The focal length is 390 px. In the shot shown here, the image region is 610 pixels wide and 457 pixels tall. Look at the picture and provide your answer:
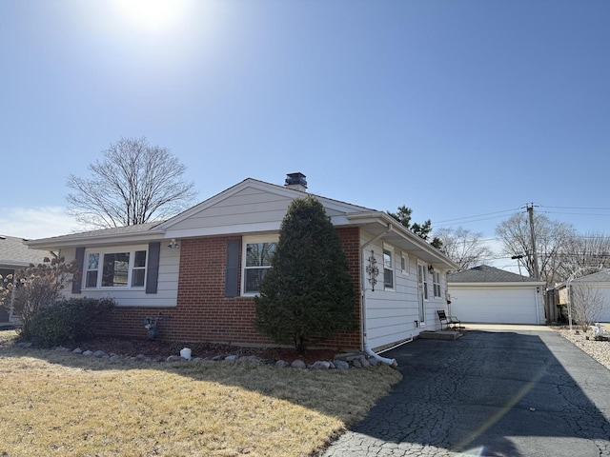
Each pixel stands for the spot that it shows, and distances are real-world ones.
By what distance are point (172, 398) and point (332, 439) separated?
6.63ft

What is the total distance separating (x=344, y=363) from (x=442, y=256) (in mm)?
8194

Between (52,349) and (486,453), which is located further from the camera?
(52,349)

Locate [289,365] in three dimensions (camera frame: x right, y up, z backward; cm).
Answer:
(-27, -237, -684)

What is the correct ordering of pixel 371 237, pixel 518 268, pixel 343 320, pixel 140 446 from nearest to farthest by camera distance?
pixel 140 446 < pixel 343 320 < pixel 371 237 < pixel 518 268

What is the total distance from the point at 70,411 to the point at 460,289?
923 inches

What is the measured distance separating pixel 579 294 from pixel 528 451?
15398 mm

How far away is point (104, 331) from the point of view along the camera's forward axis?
10586 millimetres

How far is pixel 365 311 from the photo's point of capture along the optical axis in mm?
8031

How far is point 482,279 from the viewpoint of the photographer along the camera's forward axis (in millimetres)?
23516

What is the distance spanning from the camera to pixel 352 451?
11.7 feet

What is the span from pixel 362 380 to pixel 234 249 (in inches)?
177

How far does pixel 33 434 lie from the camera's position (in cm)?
348

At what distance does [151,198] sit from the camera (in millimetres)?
28094

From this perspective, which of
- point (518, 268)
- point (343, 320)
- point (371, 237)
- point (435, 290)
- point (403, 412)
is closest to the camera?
point (403, 412)

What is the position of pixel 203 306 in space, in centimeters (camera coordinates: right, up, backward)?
(-241, -185, -938)

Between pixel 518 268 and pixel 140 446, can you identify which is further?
pixel 518 268

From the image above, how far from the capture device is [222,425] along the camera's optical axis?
391cm

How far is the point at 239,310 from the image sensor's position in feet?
29.3

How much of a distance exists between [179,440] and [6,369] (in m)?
4.57

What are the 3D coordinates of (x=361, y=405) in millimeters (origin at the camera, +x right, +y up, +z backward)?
(701, -2185, -4879)

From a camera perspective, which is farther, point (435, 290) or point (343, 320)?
point (435, 290)

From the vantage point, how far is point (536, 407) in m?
4.98
